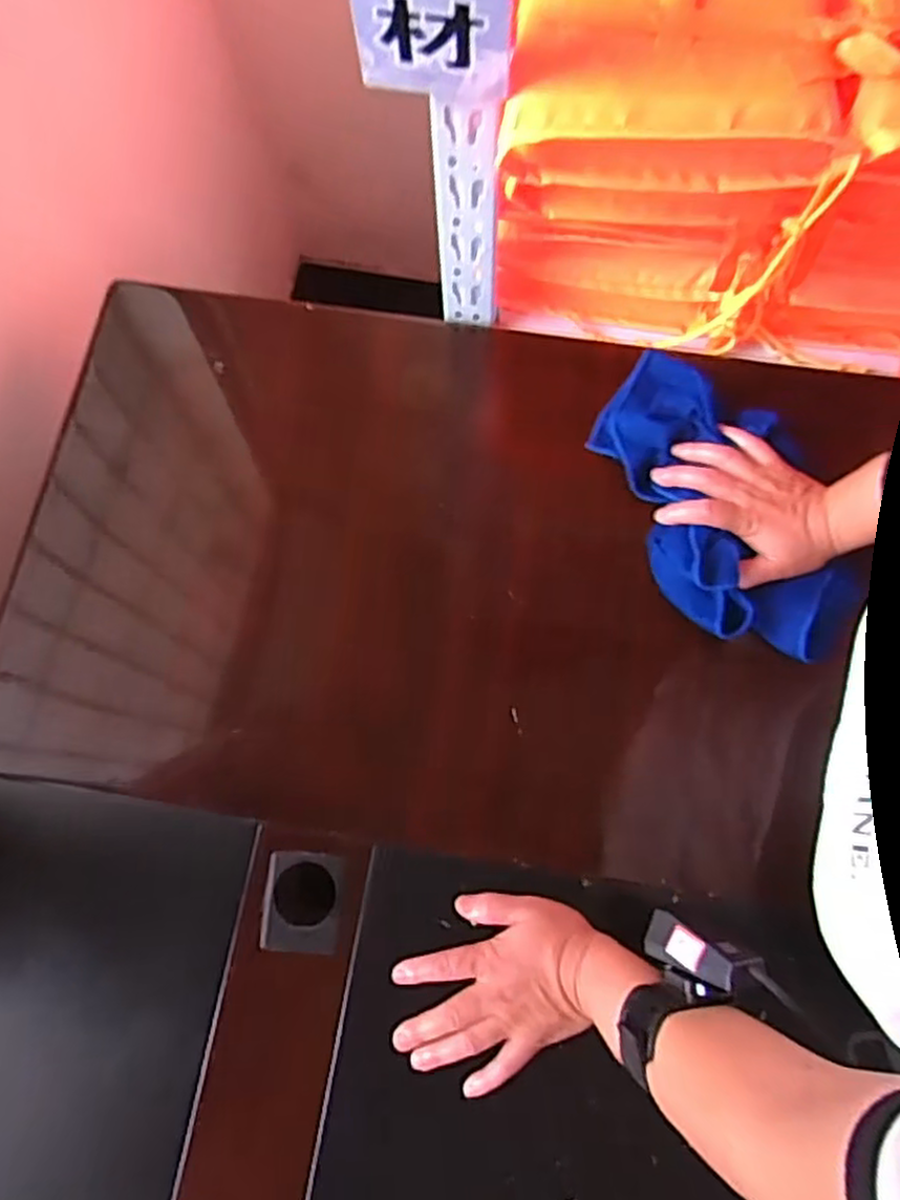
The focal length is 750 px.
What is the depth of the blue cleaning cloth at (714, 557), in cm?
64.9
